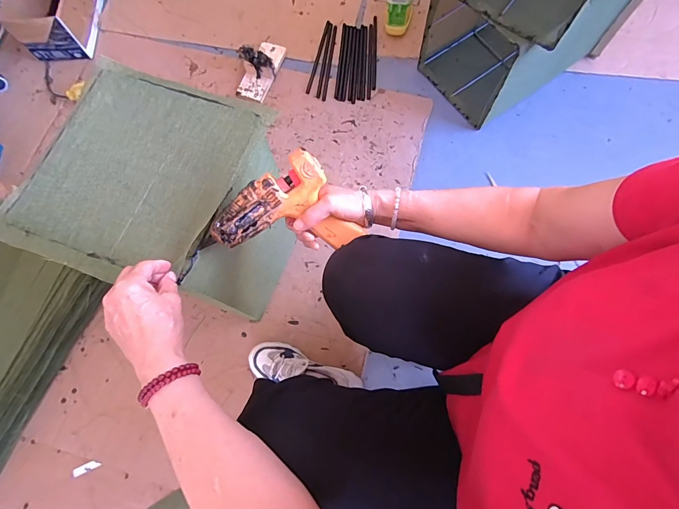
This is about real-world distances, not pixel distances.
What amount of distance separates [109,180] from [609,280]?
1.931 feet

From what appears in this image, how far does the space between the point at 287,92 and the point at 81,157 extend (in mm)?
639

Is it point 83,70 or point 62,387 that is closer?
point 62,387

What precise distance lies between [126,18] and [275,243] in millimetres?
941

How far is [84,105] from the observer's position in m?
0.54

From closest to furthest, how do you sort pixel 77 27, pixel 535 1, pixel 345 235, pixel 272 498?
pixel 272 498
pixel 345 235
pixel 535 1
pixel 77 27

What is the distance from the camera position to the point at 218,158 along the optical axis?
1.618 feet

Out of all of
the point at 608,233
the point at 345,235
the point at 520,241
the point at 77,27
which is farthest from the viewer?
the point at 77,27

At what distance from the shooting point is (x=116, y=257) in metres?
0.47

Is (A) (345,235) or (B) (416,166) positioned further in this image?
(B) (416,166)

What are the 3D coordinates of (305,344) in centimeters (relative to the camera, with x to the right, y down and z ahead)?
(-7.8, 20.9, 82.7)

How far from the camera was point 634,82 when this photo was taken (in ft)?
3.16

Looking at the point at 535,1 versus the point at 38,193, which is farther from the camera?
the point at 535,1

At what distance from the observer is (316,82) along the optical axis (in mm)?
1013

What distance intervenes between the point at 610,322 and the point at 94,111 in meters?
0.67

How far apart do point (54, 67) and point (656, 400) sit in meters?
1.48

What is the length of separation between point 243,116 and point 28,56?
1.06m

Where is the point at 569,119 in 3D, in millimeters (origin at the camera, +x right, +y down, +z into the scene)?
(622, -365, 946)

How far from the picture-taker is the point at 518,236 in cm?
41.9

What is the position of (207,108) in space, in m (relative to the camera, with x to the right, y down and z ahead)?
(-0.194, -0.215, 0.525)

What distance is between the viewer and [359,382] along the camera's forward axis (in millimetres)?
767

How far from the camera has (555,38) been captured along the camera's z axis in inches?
26.94

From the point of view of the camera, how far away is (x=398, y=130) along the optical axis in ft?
3.15
